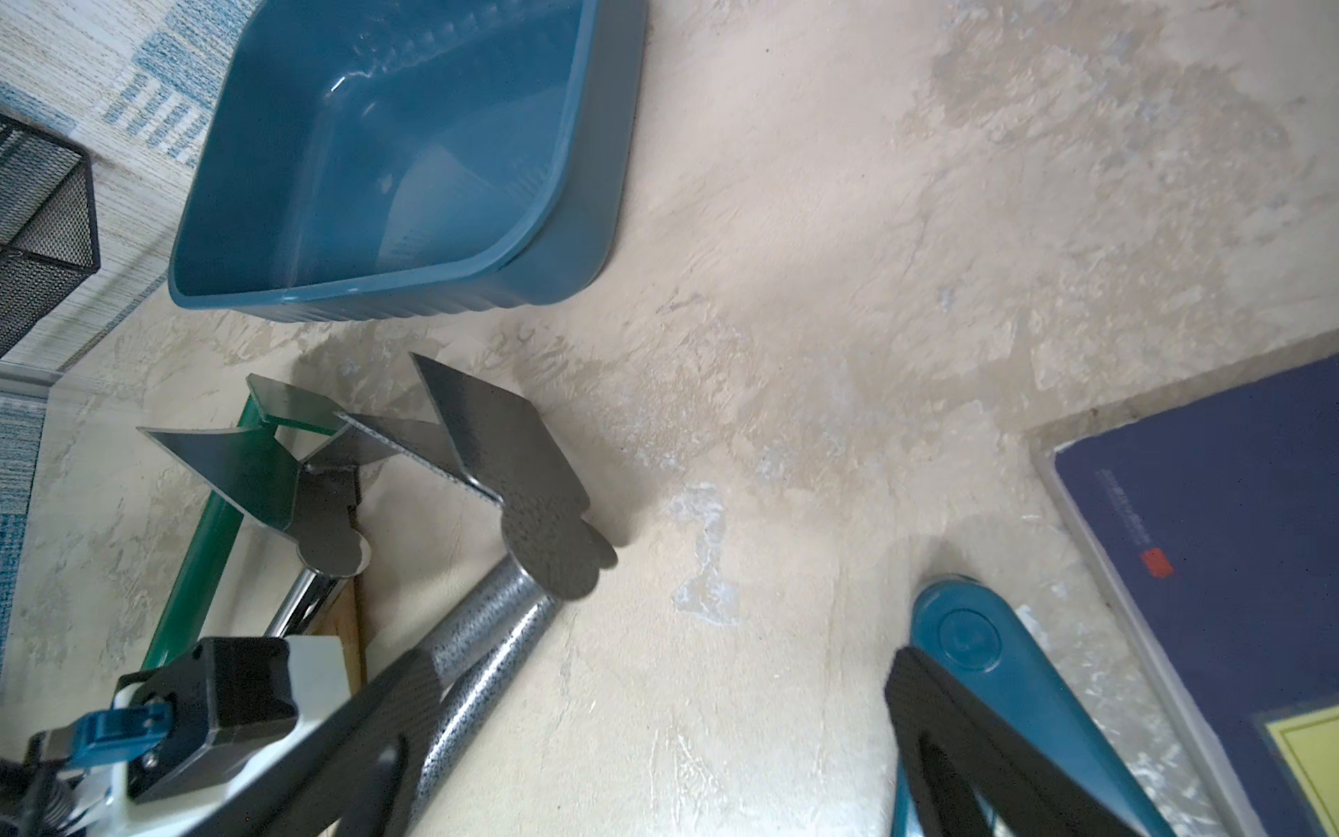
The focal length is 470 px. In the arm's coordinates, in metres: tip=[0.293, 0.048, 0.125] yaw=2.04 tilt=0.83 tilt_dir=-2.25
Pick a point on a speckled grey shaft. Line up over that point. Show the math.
Speckled grey shaft: at (467, 635)
Where the gripper would land: (776, 620)
Offset right in the image ≈ -0.133 m
Offset up in the image ≈ -0.010 m
Image right, in the arm's axes = (cos(yaw), sin(yaw)) = (cos(2.04), sin(2.04)) = (-0.452, 0.892)
Image up, in the arm's axes = (-sin(yaw), cos(yaw)) = (-0.892, -0.452)
Move = offset right × image right + offset up × image up = -0.133 × (-0.452, 0.892) + (-0.010) × (-0.892, -0.452) = (0.069, -0.114) m
Target = tip + move = (0.293, 0.048) + (0.069, -0.114) = (0.362, -0.066) m
Distance to move = √(0.069² + (-0.114)²) = 0.133 m
Lined up before moving (within 0.02 m)? 0.133 ≥ 0.02, so no
